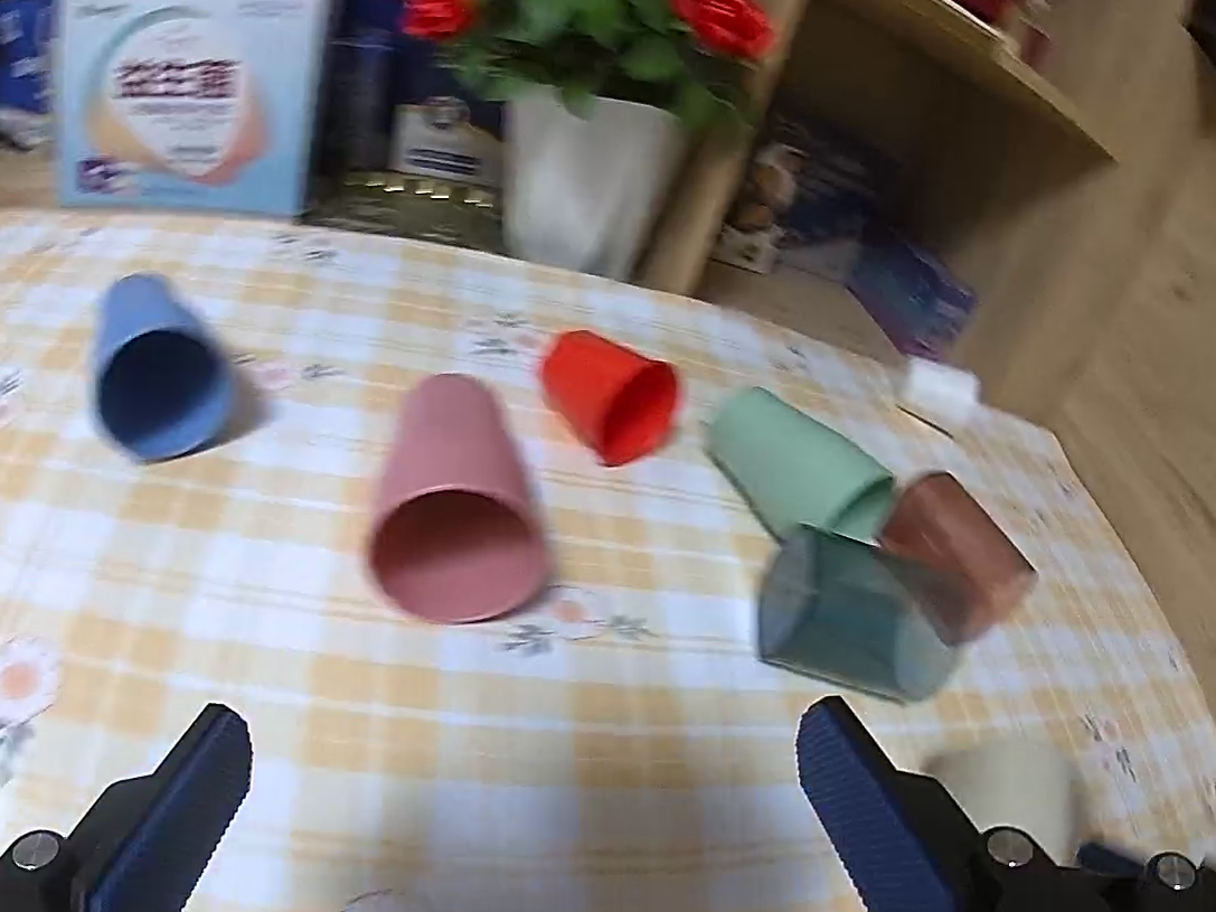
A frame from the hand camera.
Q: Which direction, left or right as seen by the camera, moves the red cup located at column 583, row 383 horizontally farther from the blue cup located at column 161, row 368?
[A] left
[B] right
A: [B] right
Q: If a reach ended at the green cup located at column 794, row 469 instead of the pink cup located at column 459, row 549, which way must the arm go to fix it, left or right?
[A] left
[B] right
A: [A] left
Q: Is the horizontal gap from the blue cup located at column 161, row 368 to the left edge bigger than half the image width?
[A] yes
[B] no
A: [B] no
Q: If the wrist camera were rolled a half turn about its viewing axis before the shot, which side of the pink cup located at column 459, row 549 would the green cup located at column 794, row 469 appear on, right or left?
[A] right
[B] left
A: [B] left
